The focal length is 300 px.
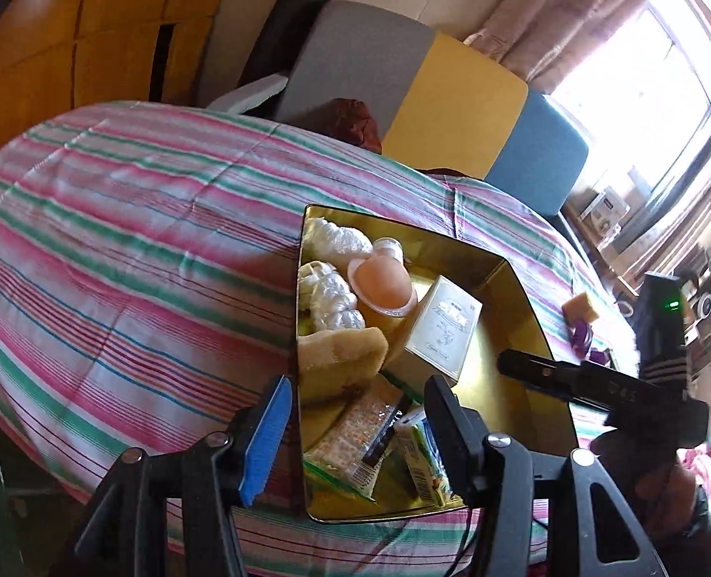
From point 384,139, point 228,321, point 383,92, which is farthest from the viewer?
point 384,139

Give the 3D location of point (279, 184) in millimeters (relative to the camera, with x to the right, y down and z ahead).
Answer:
(-101, -139, 380)

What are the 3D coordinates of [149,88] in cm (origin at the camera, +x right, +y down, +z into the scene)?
(-73.0, -72.1, 70.9)

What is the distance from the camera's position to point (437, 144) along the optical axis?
913 millimetres

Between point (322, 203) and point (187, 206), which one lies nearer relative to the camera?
point (187, 206)

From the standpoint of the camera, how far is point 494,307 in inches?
14.87

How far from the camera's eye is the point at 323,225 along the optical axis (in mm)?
289

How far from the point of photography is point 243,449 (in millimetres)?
71

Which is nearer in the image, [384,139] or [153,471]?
[153,471]

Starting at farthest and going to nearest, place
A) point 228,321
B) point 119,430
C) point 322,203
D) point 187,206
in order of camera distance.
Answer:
point 322,203 → point 187,206 → point 228,321 → point 119,430

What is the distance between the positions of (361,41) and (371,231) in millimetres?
837

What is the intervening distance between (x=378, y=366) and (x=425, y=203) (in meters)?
0.361

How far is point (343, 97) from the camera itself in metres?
0.847

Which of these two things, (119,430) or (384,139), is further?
(384,139)

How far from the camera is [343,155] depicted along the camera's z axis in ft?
1.592

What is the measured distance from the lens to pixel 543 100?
797mm

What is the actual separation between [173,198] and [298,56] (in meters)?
0.811

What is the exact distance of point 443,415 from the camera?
0.302 feet

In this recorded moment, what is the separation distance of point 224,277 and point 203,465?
22.6 cm

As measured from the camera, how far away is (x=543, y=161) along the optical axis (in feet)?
2.953

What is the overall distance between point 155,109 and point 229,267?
1.487ft

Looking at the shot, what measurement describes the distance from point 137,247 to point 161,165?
0.160 m

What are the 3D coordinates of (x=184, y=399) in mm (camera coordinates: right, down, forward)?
(-124, 79, 184)
